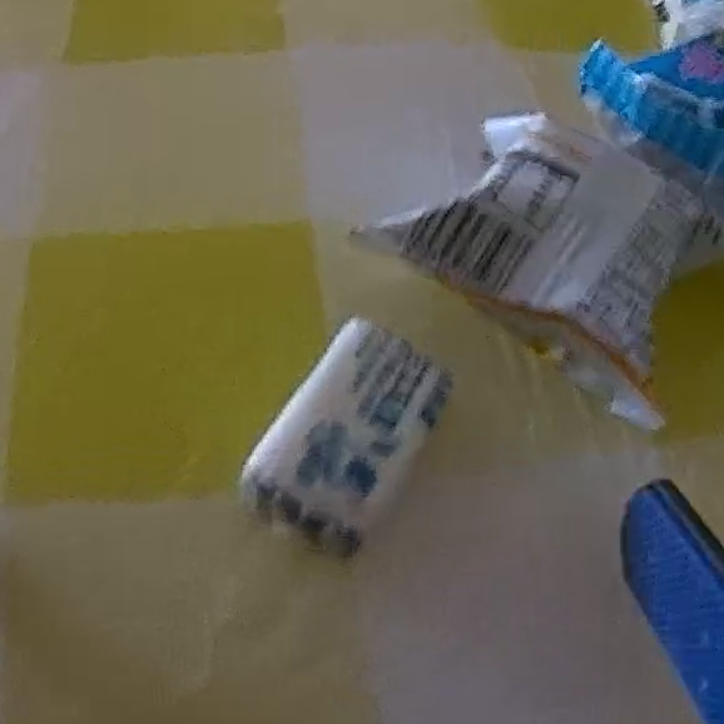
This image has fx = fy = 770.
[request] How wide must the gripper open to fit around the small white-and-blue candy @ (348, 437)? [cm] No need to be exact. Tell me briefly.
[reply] Close to 2 centimetres.
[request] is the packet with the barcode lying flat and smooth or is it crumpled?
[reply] it's crumpled, with creased and pointy corners.
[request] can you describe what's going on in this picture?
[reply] a small white item with dark blue markings sits near the middle of a checked yellow-green and pale surface. a crumpled white packet with a barcode is up and to the right, with a bright blue wrapper partly in view beyond it. a blue piece that's probably part of the gripper pokes in at the lower right.
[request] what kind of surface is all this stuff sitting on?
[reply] it's on a checked covering in yellow-green and pale squares.
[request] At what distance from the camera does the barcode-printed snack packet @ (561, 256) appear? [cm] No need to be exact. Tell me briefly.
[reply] 12 centimetres or so.
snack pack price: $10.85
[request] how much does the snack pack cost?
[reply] $10.85
